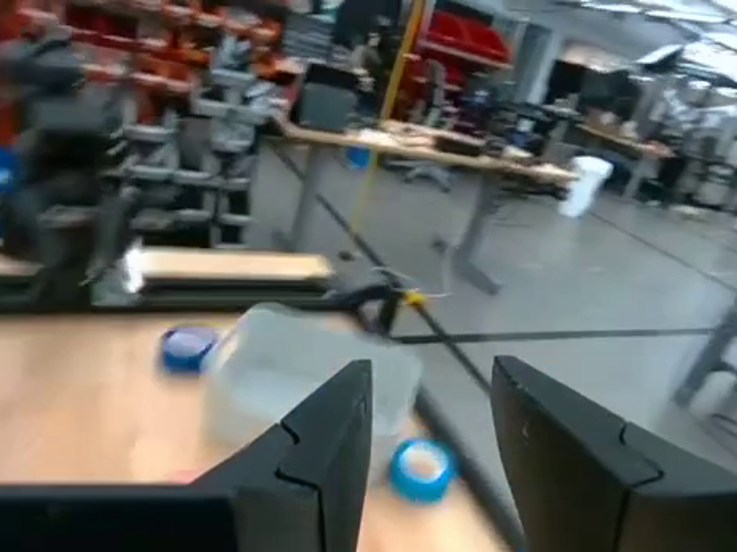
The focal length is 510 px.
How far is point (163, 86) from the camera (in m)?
1.974
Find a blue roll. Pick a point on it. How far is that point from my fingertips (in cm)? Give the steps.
Where the fingertips would meet: pixel (430, 376), depth: about 10.9 cm
Blue roll: pixel (421, 460), depth: about 50.4 cm
Ahead = object depth - fingertip depth = 50.4 - 10.9 = 39.5 cm
Right of the fingertips: about 2.9 cm
Down from the fingertips: about 15.0 cm
Distance = sqrt(ahead^2 + right^2 + down^2) = sqrt(39.5^2 + 2.9^2 + 15.0^2) = 42.4 cm
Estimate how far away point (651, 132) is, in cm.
506.2
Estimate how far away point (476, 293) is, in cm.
304.0
